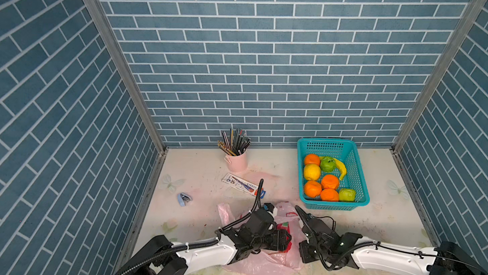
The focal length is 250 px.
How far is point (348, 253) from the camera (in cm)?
60.0
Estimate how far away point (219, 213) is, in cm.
79.3
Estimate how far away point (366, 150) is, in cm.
124.0
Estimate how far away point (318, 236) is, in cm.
66.3
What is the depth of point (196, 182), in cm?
109.7
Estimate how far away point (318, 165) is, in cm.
111.8
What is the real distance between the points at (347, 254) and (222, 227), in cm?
33.7
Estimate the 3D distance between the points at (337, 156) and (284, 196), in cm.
32.5
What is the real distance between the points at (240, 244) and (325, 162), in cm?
60.7
